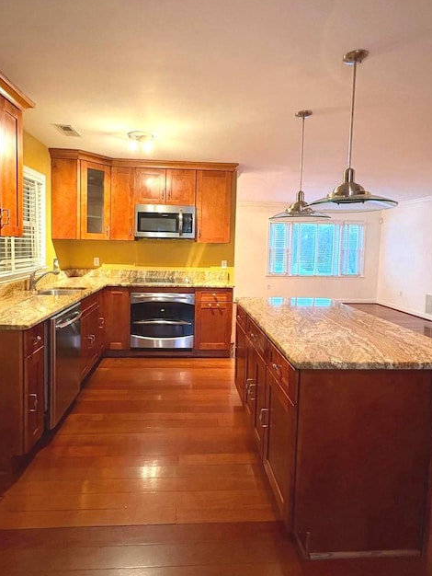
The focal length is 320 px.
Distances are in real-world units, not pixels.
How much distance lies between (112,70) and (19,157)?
1.03 metres

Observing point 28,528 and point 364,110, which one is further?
point 364,110

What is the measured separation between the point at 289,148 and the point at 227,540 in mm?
3378

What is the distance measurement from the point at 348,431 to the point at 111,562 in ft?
3.98

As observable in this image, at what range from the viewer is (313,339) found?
1816mm

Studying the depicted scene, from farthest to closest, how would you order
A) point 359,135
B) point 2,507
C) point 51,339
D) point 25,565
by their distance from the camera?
point 359,135 → point 51,339 → point 2,507 → point 25,565

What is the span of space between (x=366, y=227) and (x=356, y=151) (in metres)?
5.46

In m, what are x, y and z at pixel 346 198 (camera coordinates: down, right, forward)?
(-0.53, 0.75, 1.87)

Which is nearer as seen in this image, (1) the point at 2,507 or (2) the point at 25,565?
(2) the point at 25,565

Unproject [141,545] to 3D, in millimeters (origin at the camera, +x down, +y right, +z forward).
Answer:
(1203, -360, 1630)

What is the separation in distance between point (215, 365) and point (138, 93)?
2946mm

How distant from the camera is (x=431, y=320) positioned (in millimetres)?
6723

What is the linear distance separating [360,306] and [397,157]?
527 centimetres

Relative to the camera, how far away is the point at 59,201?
3.76 metres

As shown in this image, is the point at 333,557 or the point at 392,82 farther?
the point at 392,82

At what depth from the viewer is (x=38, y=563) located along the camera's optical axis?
1.51 metres

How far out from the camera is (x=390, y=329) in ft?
6.83

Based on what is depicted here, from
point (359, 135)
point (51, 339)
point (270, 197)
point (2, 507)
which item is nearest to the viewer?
point (2, 507)

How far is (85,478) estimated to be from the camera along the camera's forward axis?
2033 millimetres

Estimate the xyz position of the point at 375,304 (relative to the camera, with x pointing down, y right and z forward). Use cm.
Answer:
(36, 412, 871)

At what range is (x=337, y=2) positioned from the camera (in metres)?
1.31

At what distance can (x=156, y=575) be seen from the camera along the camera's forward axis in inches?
58.9

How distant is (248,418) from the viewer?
2688 millimetres
